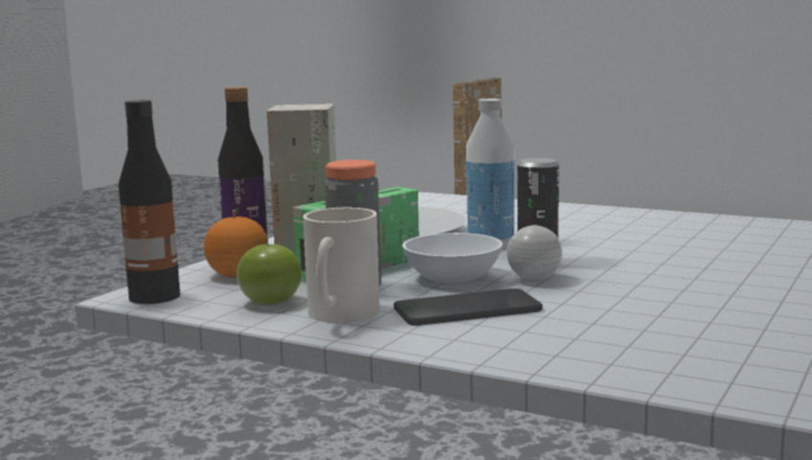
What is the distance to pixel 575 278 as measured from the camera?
1.181 metres

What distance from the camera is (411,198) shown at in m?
1.269

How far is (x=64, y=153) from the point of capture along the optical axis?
20.477ft

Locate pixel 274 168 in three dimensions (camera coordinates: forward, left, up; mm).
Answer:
(1241, 168, 79)

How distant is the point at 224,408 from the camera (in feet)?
9.418

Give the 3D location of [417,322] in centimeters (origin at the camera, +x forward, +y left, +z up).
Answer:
(101.5, -1.2, -9.7)

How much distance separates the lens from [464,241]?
4.067 feet

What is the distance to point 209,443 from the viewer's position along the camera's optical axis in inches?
103.91

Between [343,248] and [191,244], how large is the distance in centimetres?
409.7

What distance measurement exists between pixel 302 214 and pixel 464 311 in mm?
257

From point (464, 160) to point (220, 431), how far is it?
5.249 ft

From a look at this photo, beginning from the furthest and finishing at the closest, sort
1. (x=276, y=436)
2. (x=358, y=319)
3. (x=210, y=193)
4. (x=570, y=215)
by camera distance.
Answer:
(x=210, y=193) > (x=276, y=436) > (x=570, y=215) > (x=358, y=319)

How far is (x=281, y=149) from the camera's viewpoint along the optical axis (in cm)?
123.5

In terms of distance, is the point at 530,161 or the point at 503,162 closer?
the point at 530,161

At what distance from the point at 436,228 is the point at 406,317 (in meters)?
0.438

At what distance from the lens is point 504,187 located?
1.314 m

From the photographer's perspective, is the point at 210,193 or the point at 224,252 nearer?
the point at 224,252

